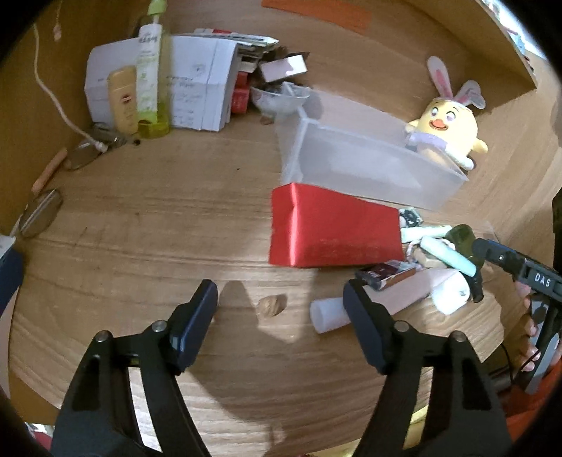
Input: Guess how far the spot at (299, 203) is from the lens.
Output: 139 mm
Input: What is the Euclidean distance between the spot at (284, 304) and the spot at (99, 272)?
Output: 139 mm
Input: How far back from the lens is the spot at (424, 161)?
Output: 195 mm
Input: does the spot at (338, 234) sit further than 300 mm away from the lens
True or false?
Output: False
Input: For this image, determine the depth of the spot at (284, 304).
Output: 137 mm
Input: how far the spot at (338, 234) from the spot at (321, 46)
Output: 388 mm
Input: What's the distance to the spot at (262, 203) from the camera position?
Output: 197 mm
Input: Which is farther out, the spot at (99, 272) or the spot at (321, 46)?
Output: The spot at (321, 46)
